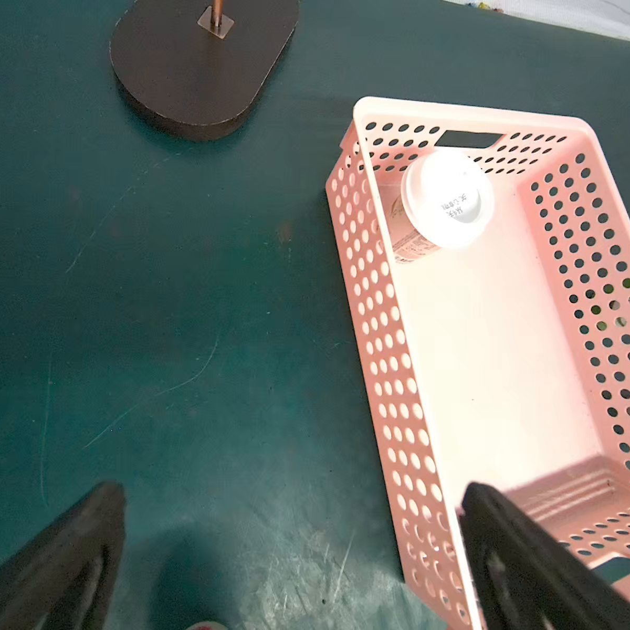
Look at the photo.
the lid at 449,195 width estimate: 6.8 cm
